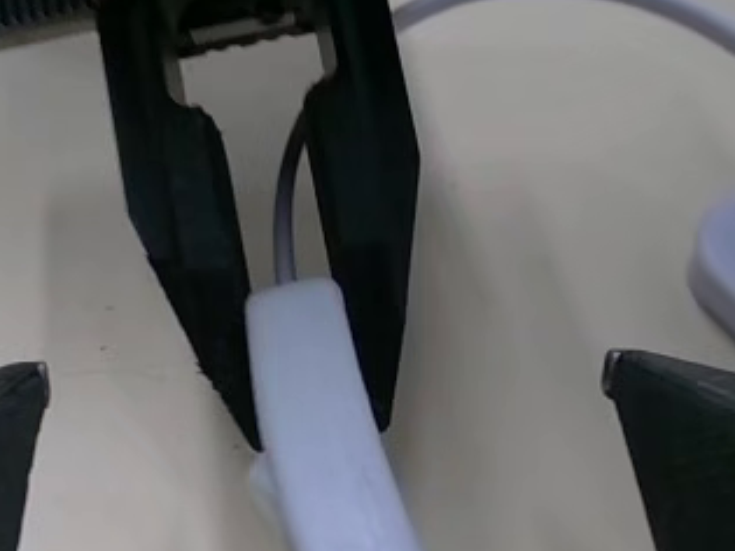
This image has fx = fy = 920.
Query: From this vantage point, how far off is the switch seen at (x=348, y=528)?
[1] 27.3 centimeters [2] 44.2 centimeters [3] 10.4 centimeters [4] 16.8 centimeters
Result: 3
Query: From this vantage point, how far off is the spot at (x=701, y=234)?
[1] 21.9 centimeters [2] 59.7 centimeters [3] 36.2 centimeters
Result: 1
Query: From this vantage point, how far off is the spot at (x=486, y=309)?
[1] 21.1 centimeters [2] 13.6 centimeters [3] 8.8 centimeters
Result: 1
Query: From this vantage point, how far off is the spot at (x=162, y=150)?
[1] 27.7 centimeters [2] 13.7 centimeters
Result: 2
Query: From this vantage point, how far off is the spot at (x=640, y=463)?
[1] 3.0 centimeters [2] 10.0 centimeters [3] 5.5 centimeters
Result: 2
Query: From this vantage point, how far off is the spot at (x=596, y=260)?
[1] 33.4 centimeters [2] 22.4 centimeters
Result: 2
